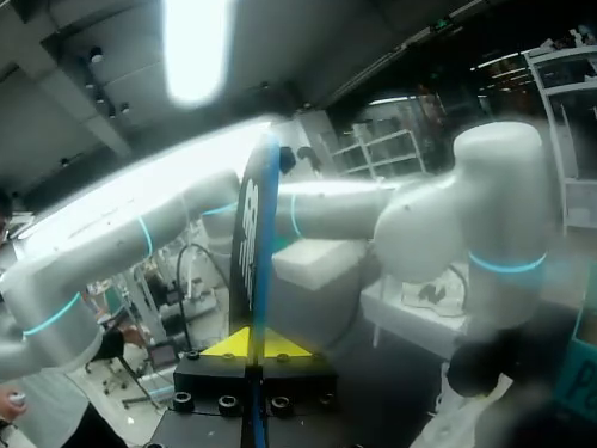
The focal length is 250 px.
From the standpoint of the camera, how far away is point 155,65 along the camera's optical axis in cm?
231.3

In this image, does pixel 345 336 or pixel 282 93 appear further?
pixel 282 93

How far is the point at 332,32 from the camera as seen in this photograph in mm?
2929

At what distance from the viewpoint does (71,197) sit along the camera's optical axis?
10.573 ft

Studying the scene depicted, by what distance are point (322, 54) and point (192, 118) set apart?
2615mm

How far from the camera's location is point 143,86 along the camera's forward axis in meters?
2.615

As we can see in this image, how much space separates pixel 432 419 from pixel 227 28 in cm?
345.5

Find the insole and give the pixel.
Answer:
(456, 435)

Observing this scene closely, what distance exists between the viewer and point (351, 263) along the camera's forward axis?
1.249 meters

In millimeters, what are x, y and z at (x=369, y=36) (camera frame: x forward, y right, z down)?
(2821, 1148, -2698)

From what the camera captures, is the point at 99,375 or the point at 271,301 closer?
the point at 271,301

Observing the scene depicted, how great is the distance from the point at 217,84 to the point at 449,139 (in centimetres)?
366.6

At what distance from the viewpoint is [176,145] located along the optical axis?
3965mm

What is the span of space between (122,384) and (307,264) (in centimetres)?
242.3

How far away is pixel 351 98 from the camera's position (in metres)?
4.480

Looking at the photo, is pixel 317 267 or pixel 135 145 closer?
pixel 317 267

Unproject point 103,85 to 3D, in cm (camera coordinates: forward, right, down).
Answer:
(206.8, -231.1, -179.3)

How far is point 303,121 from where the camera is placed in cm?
493.3
